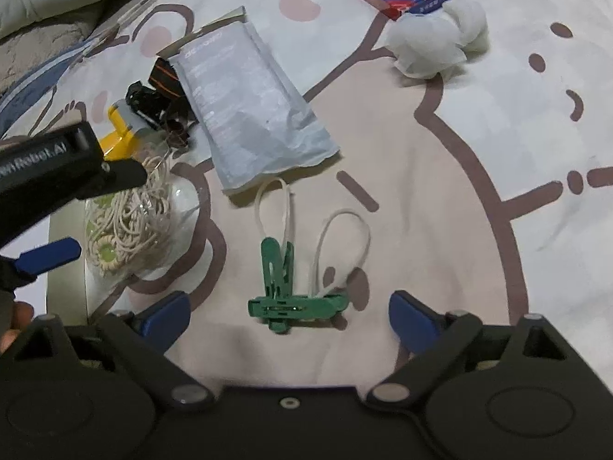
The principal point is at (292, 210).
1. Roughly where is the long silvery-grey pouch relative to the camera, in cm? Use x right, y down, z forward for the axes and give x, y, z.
[-2.1, -5.3, 21.7]
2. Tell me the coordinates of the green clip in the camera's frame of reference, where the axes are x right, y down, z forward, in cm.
[-0.8, 5.2, 18.0]
